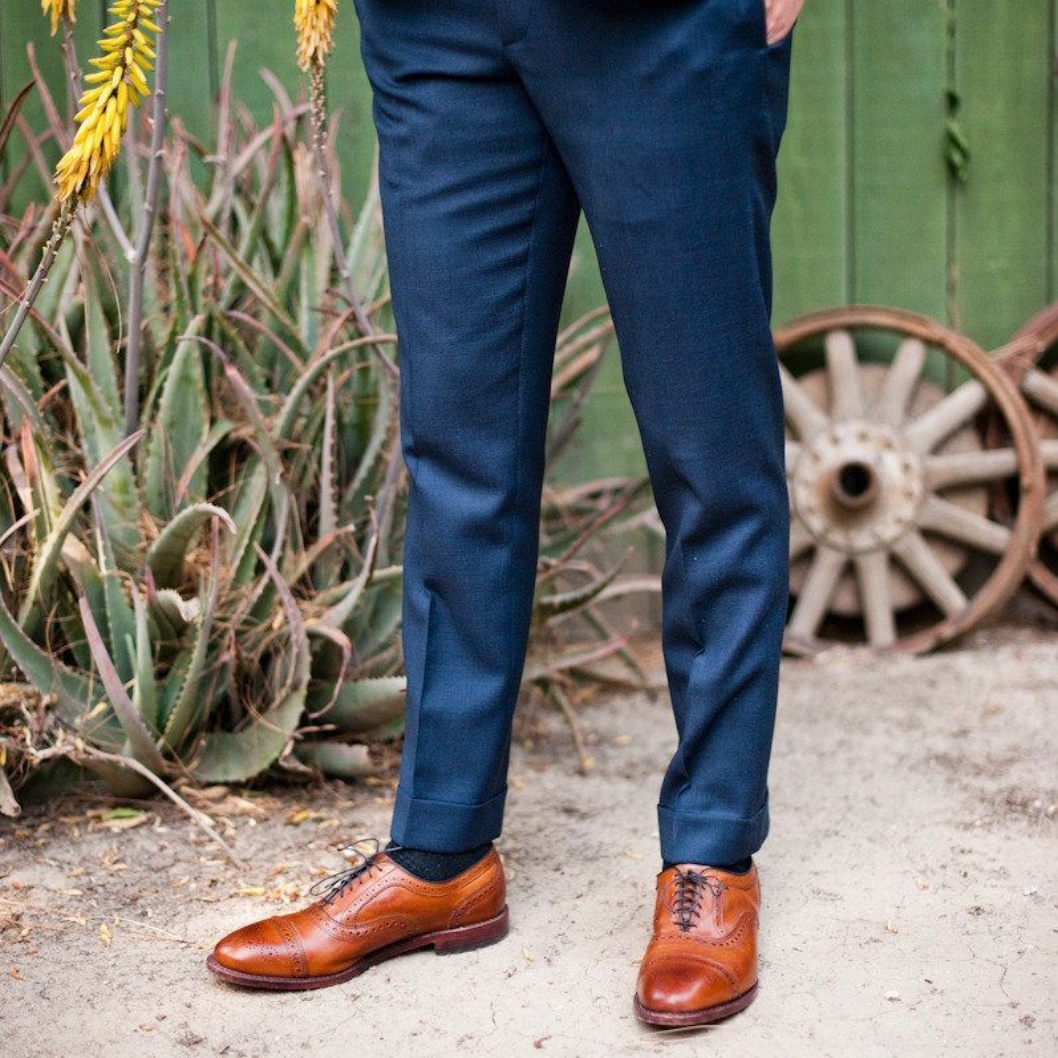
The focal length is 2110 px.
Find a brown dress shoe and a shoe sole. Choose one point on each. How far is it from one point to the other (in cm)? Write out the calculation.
Brown dress shoe: at (365, 924), depth ≈ 190.9 cm
Shoe sole: at (376, 957), depth ≈ 193.2 cm
Gap in the image plane ≈ 3.6 cm
Depth gap = 193.2 - 190.9 = 2.3 cm
Total distance = √(gap in the image plane² + depth gap²) = √(3.6² + 2.3²) = 4.3 cm
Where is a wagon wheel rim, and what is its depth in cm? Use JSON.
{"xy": [898, 481], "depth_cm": 285.8}
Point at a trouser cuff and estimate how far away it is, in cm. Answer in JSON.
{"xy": [445, 823], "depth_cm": 192.4}
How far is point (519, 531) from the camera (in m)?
1.91
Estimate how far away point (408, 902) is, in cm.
192.5
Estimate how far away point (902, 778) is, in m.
2.38
